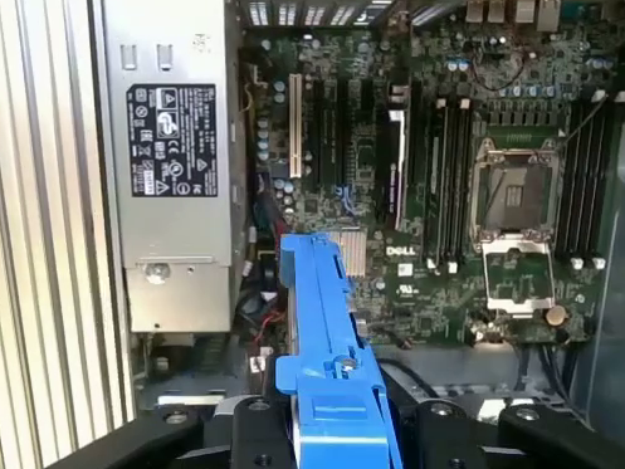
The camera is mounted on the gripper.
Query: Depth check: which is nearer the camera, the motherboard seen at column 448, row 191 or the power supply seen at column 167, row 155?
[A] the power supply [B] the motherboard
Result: A
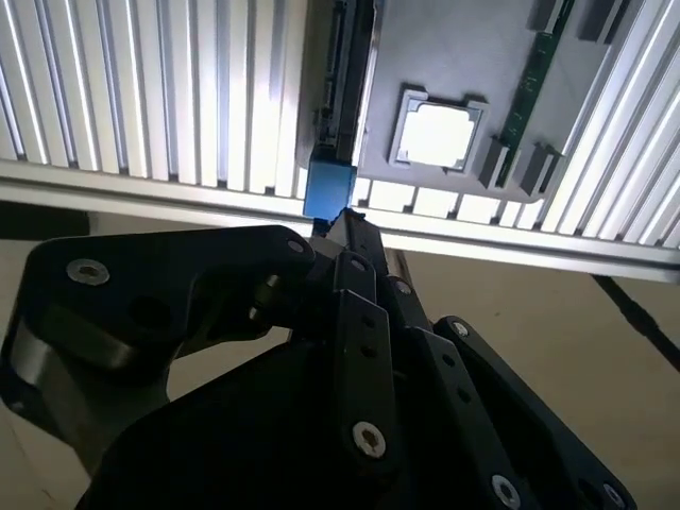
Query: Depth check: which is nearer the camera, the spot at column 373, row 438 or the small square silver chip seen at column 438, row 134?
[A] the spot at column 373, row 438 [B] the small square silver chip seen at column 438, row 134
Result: A
